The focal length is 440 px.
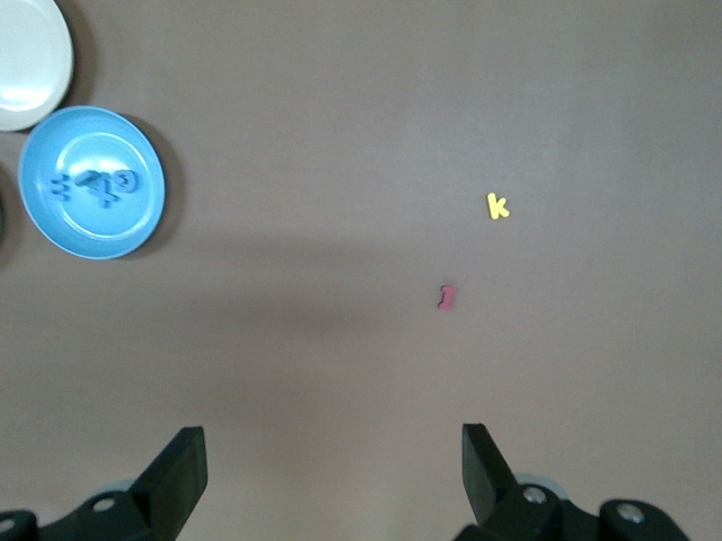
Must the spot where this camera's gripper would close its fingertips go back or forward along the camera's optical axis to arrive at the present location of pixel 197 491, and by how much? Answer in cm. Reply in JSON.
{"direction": "back", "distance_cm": 2.5}

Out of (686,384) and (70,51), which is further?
(686,384)

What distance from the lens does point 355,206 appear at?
0.576 m

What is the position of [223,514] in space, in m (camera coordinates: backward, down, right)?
(-0.668, 0.374, -0.215)

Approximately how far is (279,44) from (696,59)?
509 millimetres

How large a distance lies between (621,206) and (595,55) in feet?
0.618

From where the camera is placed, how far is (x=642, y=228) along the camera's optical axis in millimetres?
556

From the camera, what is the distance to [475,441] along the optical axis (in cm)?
13.4

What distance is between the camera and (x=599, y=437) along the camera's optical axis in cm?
60.7

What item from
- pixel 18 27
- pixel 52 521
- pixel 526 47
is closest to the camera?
pixel 526 47

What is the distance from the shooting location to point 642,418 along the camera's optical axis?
0.598m

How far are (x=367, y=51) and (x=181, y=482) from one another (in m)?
0.541

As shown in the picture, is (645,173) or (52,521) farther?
(52,521)

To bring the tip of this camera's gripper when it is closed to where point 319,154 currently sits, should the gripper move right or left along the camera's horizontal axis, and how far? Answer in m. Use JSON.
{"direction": "left", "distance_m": 0.046}

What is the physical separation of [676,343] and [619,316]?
85 mm

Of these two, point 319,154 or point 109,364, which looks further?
point 109,364

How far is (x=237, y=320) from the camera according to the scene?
0.614 m

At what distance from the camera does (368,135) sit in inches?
22.08

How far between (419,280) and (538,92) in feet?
0.912

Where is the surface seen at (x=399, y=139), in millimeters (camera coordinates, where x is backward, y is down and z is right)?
(-559, -171, 47)

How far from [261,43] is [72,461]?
26.71 inches

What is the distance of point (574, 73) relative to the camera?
53.2 cm

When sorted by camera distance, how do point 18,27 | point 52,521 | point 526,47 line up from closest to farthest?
point 526,47 → point 18,27 → point 52,521

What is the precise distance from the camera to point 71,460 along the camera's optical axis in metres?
0.670

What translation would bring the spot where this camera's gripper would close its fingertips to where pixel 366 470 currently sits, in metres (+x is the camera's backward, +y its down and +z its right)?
(-0.475, 0.232, 0.015)

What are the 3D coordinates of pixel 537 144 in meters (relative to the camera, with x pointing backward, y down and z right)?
(-0.548, -0.161, 0.220)

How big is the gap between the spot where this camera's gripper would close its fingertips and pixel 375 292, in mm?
432
